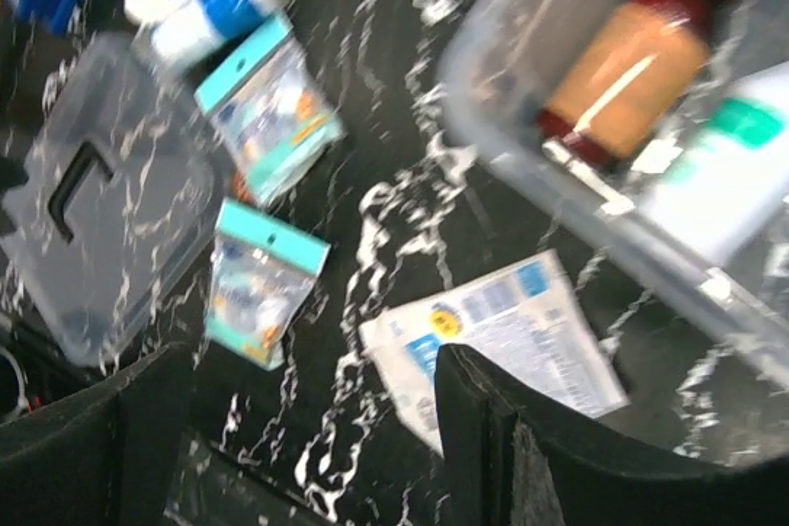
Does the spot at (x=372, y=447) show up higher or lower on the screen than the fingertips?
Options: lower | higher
lower
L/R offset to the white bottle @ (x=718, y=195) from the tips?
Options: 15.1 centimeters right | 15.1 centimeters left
15.1 centimeters right
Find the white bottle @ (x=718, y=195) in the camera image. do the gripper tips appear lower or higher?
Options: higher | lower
lower
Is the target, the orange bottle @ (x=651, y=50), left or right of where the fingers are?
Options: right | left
right
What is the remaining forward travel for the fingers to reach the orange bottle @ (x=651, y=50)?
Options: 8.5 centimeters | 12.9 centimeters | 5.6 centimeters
12.9 centimeters
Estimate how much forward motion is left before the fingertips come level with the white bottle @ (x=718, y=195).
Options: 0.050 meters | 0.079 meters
0.079 meters
